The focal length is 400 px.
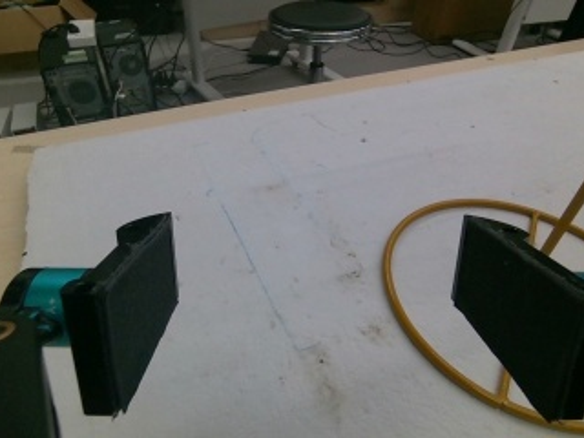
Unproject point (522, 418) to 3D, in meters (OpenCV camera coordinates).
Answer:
(0.104, 0.090, 0.181)

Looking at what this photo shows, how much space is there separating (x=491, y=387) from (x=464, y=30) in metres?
2.662

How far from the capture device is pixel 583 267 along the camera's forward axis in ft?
0.823

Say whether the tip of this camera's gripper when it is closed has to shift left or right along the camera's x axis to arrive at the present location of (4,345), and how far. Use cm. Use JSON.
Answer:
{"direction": "left", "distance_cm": 4.9}

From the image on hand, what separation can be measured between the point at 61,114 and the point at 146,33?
1.377 metres

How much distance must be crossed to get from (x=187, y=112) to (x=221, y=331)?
0.935ft

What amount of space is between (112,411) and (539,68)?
589 mm

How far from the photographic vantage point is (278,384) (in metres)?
0.189

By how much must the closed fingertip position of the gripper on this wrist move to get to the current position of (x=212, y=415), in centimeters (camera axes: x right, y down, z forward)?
(-4.1, 8.1, 6.4)

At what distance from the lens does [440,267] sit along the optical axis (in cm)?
24.8

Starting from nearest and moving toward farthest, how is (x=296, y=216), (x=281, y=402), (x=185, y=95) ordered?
(x=281, y=402) → (x=296, y=216) → (x=185, y=95)

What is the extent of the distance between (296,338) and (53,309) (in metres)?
0.150

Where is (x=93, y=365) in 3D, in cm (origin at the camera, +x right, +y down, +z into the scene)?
(-3.5, 2.6, 6.7)

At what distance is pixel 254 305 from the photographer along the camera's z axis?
22.3 cm

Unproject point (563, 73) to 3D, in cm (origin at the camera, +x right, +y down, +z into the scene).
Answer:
(32.7, -17.5, 48.7)

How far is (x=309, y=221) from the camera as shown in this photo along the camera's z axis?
0.277m

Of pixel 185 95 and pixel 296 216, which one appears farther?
pixel 185 95

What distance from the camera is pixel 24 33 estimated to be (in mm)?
1917

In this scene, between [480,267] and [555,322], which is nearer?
[555,322]

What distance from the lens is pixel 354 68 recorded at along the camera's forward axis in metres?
2.069

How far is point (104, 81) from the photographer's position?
1.339 meters

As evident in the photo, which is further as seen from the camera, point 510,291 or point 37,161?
point 37,161

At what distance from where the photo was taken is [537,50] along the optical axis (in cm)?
55.7

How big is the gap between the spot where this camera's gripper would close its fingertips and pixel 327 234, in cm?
15.4

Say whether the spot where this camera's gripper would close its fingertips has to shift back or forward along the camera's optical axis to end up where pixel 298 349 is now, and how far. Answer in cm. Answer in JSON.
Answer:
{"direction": "forward", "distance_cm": 9.0}

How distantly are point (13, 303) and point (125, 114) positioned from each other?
156.0 centimetres

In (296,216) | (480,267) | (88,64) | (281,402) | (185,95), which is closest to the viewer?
(480,267)
